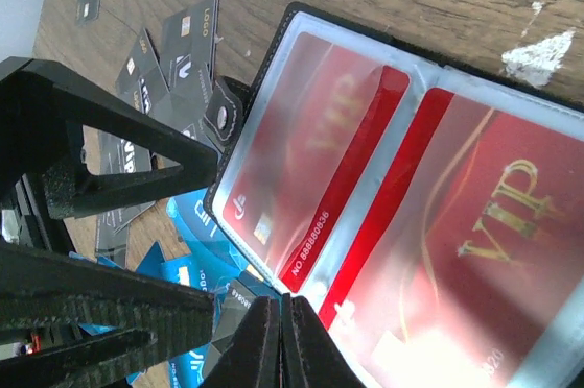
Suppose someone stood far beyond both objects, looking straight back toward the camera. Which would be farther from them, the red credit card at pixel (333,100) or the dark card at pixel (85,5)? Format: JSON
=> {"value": "the red credit card"}
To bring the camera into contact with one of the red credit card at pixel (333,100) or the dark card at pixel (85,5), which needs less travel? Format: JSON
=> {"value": "the red credit card"}
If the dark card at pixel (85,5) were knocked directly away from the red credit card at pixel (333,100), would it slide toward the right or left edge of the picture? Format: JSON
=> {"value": "left"}
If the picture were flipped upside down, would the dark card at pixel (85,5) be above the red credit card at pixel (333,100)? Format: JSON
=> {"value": "no"}
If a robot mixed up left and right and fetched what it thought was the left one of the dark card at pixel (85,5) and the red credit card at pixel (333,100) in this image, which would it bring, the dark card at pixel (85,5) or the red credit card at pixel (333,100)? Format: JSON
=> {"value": "the red credit card"}
